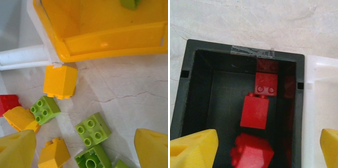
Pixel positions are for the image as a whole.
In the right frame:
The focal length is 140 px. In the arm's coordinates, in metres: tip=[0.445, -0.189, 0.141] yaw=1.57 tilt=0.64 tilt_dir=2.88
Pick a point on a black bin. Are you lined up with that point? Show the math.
Black bin: at (178, 105)
Where the gripper would land, going straight down: (256, 122)
Offset right in the picture ≈ -0.074 m
Offset up in the picture ≈ 0.021 m
Picture right, in the arm's axes = (cos(yaw), sin(yaw)) = (cos(1.57), sin(1.57)) = (0.001, 1.000)
Picture up, in the arm's axes = (-sin(yaw), cos(yaw)) = (-1.000, 0.001)
Move = offset right × picture right + offset up × picture up = -0.074 × (0.001, 1.000) + 0.021 × (-1.000, 0.001) = (-0.021, -0.074) m
New position = tip + move = (0.445, -0.189) + (-0.021, -0.074) = (0.424, -0.263) m
Distance to move = √((-0.021)² + (-0.074)²) = 0.077 m
Lined up (within 0.02 m)? 0.077 ≥ 0.02, so no
